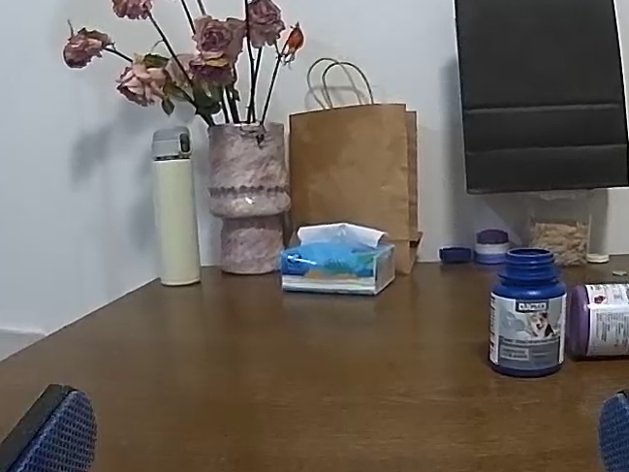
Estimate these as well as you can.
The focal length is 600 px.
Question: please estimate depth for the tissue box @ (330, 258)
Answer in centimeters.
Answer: Approximately 79 cm.

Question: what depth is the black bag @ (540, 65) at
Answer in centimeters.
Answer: 84 cm or so.

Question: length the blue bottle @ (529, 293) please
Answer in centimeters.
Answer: That's around 10 cm.

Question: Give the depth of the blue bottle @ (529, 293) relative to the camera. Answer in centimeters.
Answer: That's 46 cm.

